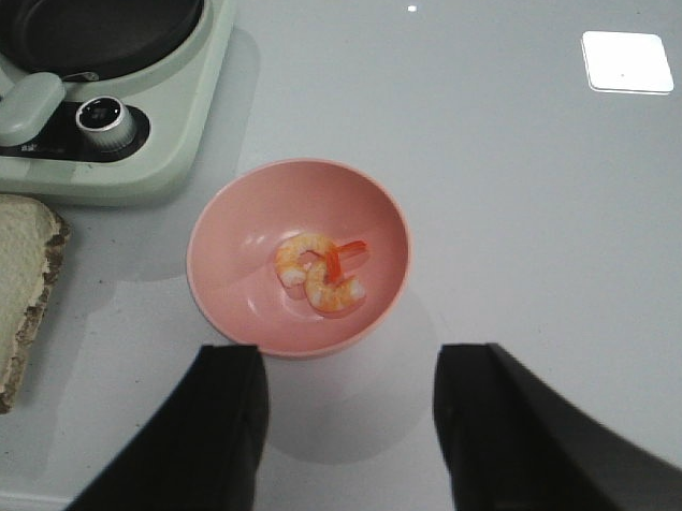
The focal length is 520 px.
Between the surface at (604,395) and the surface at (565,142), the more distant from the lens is the surface at (565,142).
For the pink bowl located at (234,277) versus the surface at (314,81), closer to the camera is the pink bowl located at (234,277).
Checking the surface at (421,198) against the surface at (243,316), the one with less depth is the surface at (243,316).
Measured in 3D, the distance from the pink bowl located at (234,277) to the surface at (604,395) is 10 inches.
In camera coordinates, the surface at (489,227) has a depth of 15 inches.
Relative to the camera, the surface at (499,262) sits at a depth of 15 inches.
